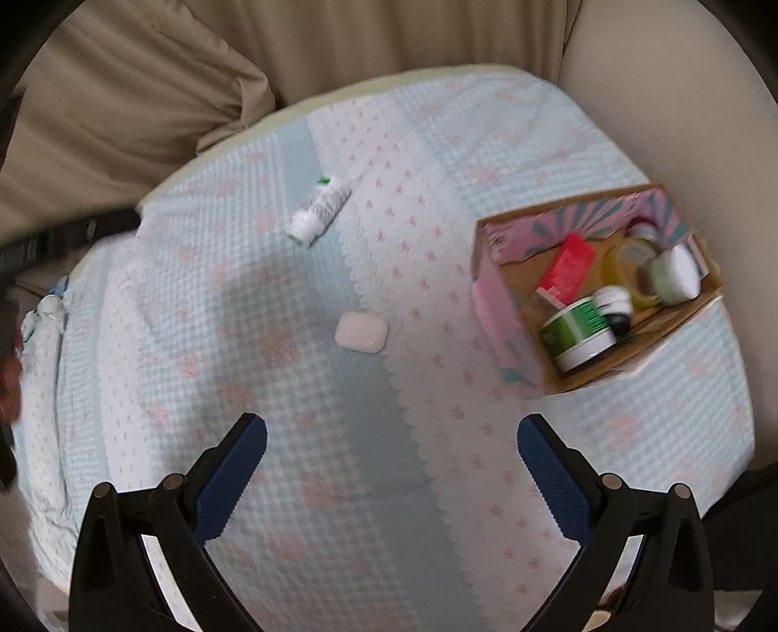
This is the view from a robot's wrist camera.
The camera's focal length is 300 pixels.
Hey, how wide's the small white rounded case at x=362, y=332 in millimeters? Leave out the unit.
57
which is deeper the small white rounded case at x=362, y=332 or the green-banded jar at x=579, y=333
small white rounded case
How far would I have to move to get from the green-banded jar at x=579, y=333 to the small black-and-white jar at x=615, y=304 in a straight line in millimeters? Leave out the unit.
70
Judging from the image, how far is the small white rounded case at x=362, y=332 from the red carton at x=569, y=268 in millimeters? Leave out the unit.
240
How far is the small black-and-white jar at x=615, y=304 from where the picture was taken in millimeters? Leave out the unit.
242
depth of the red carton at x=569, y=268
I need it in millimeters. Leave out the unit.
274
